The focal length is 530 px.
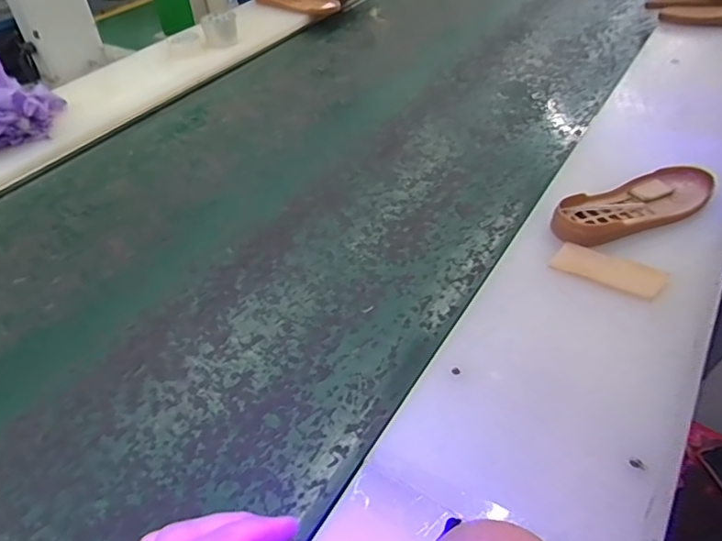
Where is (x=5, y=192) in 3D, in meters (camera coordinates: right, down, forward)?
(-0.670, -0.148, 0.957)

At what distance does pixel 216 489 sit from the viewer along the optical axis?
546 mm

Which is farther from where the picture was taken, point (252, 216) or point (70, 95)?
point (70, 95)

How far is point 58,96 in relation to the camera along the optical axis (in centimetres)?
110.8

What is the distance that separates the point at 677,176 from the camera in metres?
0.81

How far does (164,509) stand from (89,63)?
3.939 feet

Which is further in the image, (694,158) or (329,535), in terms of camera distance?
(694,158)

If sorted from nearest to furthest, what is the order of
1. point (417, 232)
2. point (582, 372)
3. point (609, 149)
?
point (582, 372), point (417, 232), point (609, 149)

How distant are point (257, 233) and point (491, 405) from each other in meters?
0.46

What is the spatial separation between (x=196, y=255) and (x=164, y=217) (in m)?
0.11

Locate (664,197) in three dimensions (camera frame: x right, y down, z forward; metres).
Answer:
(0.439, -0.106, 0.785)

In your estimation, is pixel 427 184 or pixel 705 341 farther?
pixel 427 184

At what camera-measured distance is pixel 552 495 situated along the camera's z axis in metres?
0.48

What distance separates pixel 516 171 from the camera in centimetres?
95.1

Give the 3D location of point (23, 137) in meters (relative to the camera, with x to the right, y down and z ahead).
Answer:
(-0.663, -0.262, 1.001)

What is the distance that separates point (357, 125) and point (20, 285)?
690 millimetres

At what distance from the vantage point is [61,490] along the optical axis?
0.54 meters

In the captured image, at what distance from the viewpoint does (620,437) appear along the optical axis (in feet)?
1.70

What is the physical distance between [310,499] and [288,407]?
117 millimetres

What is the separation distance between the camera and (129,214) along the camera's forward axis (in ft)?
2.90

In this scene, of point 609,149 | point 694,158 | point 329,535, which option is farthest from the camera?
point 609,149

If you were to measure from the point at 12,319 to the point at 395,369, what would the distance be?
54.8 cm

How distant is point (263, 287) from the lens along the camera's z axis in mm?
762
